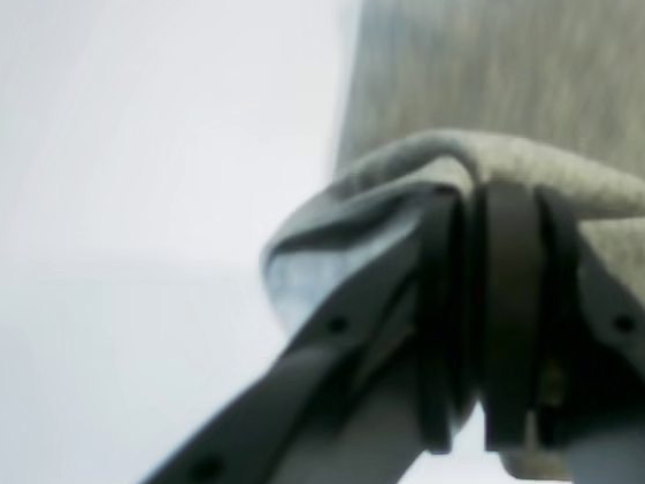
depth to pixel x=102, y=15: 27.9 cm
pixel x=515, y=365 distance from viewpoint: 9.3 cm
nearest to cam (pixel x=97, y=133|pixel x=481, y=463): Pixel x=481, y=463
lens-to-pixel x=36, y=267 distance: 25.0 cm
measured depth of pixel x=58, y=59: 27.7 cm
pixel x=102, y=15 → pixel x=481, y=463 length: 22.4 cm
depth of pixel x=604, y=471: 7.9 cm
